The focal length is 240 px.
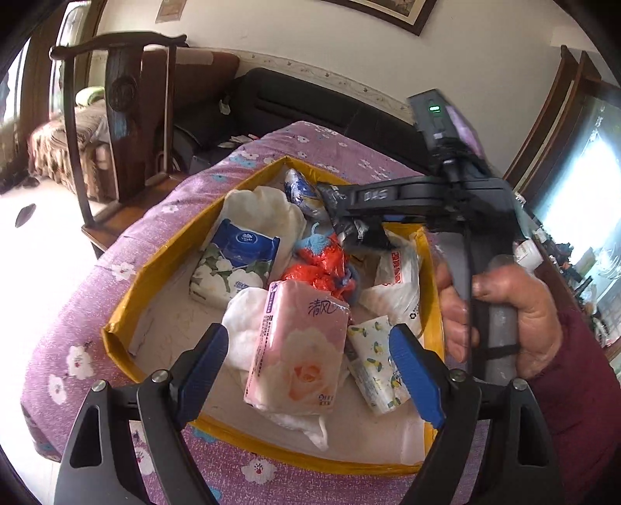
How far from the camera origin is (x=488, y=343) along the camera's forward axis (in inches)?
4.71

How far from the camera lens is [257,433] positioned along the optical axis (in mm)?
119

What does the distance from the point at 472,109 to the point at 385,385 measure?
6.690 feet

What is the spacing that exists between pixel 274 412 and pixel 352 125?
1.578 m

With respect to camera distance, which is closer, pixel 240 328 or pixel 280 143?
pixel 240 328

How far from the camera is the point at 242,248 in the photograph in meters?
0.184

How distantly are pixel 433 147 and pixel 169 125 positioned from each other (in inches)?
31.68

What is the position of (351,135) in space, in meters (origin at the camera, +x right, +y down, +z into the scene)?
(0.266, -0.796, 1.350)

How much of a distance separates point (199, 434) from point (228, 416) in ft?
0.078

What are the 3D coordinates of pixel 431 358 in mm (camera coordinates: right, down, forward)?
(48, 38, 80)

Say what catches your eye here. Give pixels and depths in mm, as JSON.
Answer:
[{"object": "yellow box", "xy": [143, 283], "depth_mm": 124}, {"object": "pink tissue pack", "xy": [299, 350], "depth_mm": 125}, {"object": "white cloth", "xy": [245, 330], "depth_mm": 133}]

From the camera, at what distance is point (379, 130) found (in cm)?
135.4

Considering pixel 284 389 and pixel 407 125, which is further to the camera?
pixel 407 125

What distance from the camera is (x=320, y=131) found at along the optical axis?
2.073 feet

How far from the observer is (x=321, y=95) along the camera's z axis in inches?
51.01

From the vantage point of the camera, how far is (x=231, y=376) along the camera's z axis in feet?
0.461

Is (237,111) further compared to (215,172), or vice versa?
(237,111)

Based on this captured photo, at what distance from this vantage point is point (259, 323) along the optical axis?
13.5 cm
